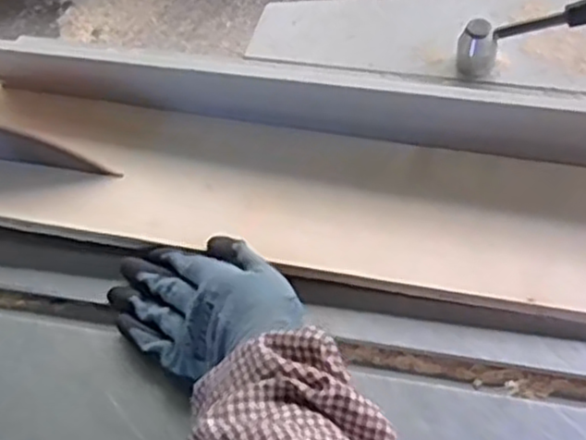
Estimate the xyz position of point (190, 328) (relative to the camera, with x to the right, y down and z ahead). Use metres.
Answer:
(-0.064, 0.069, 0.483)

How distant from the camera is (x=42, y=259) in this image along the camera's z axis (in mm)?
574

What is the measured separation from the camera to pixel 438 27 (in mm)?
590

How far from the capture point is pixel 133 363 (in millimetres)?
512

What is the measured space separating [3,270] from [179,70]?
20.2 centimetres

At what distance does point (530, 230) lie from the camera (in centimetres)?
51.1

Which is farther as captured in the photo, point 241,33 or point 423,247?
point 241,33

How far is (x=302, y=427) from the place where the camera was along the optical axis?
1.132ft

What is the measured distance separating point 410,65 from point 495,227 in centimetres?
15.9

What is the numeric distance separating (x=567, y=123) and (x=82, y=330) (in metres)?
0.39

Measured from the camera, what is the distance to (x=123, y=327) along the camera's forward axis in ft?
1.70

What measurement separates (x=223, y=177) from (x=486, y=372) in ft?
0.81

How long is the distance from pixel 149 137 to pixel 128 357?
17.8 centimetres

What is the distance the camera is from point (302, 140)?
1.867 ft

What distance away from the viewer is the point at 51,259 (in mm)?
572

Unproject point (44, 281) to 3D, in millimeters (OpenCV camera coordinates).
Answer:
(-183, 43, 567)

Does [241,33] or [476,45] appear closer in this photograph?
[476,45]

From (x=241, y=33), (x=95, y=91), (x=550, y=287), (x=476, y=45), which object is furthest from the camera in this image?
(x=241, y=33)

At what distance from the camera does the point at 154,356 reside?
19.75 inches

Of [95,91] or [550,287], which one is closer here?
[550,287]

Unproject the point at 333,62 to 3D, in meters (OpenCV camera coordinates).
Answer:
(0.035, -0.135, 0.585)

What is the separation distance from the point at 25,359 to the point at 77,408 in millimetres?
60

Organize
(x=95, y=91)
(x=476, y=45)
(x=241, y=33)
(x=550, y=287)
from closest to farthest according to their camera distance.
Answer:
(x=550, y=287) → (x=476, y=45) → (x=95, y=91) → (x=241, y=33)
